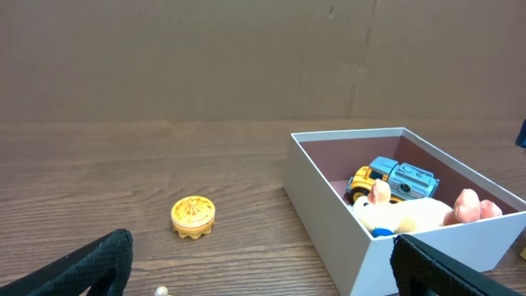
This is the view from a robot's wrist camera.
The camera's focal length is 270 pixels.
Q1. Turn the photo upside down with a half-turn. Is the plush animal then to the left or right of the yellow round toy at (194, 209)?
A1. Left

Q2. To slide the truck away from the centre of the photo, which side of it should I push, left or right?
A2. Left

Q3. If the hand sits mid-frame, which side of it, left or right, has more room to spare because of the truck?
A3. Left

Q4. If the frame were rotated by one half-turn, where would the yellow round toy sit relative to the plush animal, right or left?
A4. Right

